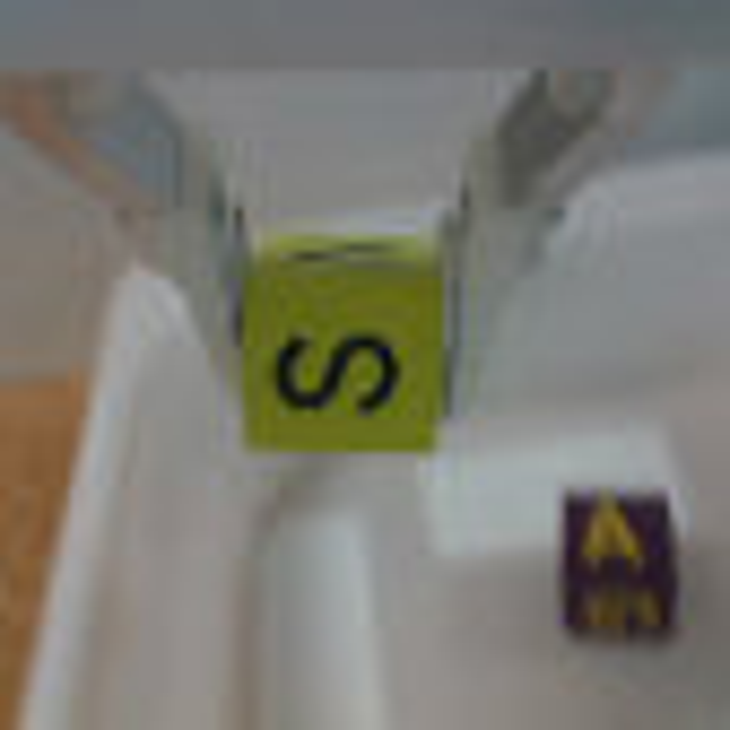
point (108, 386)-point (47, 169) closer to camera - Point (108, 386).
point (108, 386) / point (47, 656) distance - 94 millimeters.
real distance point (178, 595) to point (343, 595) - 66 millimeters.
